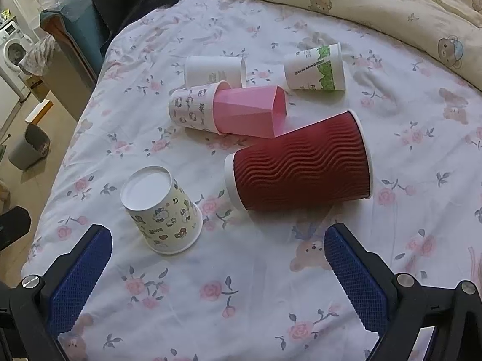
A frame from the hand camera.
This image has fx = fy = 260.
**To spot the yellow cartoon cup at x=159, y=206 near the end of an edge-to-edge sweep of the photo, should the sweep begin at the right or left edge?**
right

**Were the red cup at x=317, y=164 and the yellow cartoon cup at x=159, y=206 swapped, would the camera then see the red cup at x=317, y=164 to the left or right of the yellow cartoon cup at x=159, y=206?**
left

**If the image is split into two equal columns numbered 0 and 1 from the left, which holds the red cup at x=317, y=164, column 1 or column 0?**
column 1

